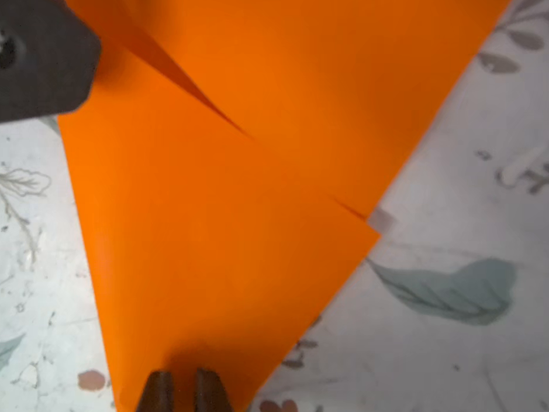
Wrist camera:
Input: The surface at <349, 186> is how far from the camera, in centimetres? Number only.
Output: 9.2
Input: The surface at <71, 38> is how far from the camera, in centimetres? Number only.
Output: 6.6
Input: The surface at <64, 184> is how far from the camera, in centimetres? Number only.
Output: 9.5
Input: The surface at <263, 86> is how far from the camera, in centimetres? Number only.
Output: 8.9
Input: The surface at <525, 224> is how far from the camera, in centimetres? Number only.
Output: 9.4
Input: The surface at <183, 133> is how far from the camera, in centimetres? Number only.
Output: 9.0
